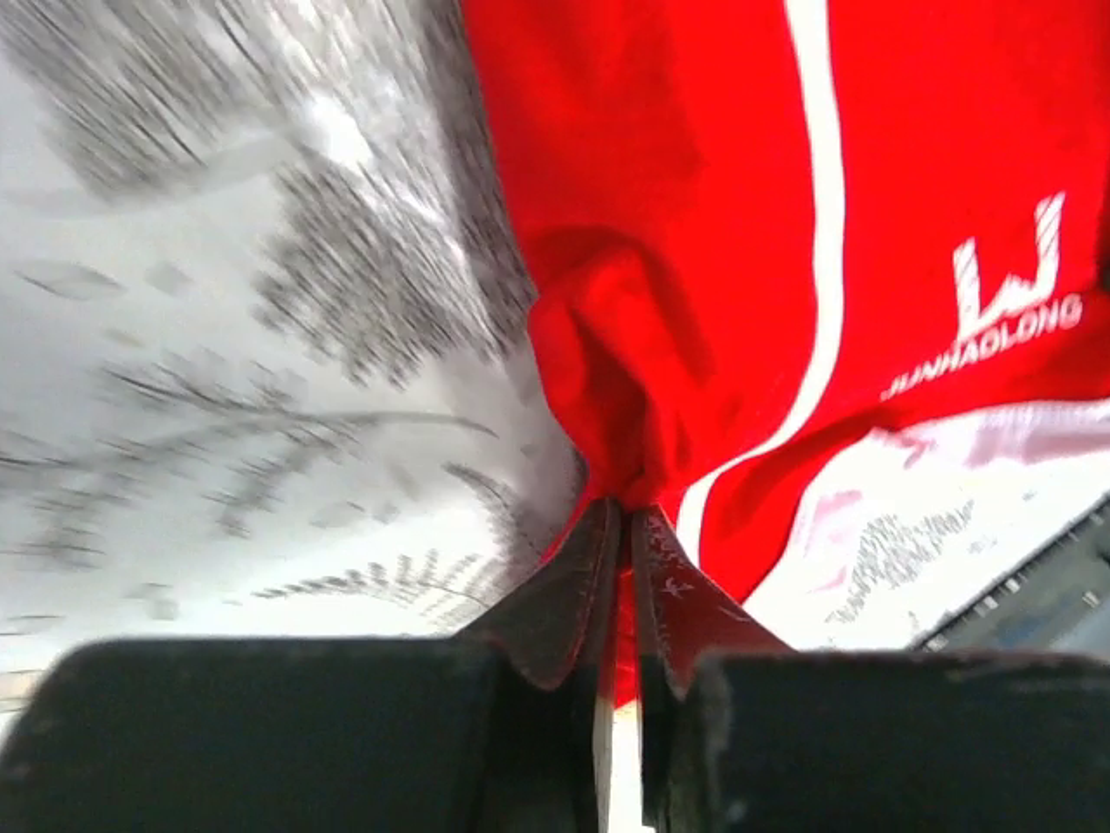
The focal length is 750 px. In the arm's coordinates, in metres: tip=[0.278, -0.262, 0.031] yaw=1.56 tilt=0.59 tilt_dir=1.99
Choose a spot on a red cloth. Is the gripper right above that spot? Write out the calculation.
Red cloth: pixel (1027, 103)
Going straight down, the gripper lands at: (570, 455)
Offset right in the image ~ 0.099 m
Offset up in the image ~ 0.066 m
Image right, in the arm's axes = (cos(yaw), sin(yaw)) = (cos(1.56), sin(1.56)) = (0.011, 1.000)
Image up, in the arm's axes = (-sin(yaw), cos(yaw)) = (-1.000, 0.011)
Move = offset right * image right + offset up * image up = 0.099 * (0.011, 1.000) + 0.066 * (-1.000, 0.011) = (-0.065, 0.100) m
New position = tip + move = (0.278, -0.262) + (-0.065, 0.100) = (0.213, -0.162) m
Length of the move = sqrt((-0.065)**2 + 0.100**2) = 0.119 m
Lined up (within 0.02 m)? 0.119 >= 0.02, so no
